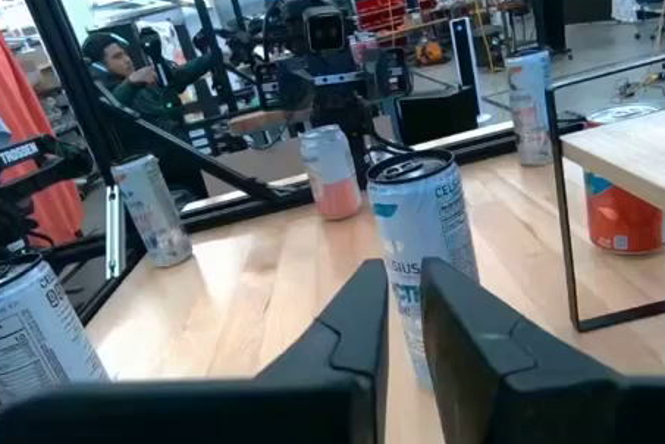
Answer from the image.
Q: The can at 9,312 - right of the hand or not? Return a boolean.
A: False
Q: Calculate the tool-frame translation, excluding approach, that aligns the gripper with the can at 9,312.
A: Left 21.4 centimetres; down 9.9 centimetres.
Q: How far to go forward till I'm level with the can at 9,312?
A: Roughly 14.1 centimetres.
